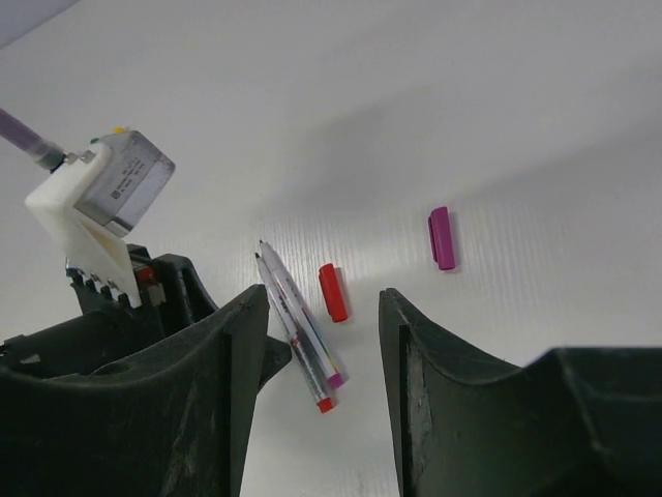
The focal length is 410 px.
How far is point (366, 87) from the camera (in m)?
0.333
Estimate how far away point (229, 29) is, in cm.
41.8
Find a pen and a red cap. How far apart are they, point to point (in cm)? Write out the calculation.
Pen: at (316, 385), depth ~ 28.3 cm
Red cap: at (332, 292), depth ~ 29.2 cm
Difference across the image ~ 6.5 cm
Depth difference = 29.2 - 28.3 = 0.9 cm
Distance = sqrt(difference across the image**2 + depth difference**2) = sqrt(6.5**2 + 0.9**2) = 6.6 cm
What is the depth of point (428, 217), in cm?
28.1
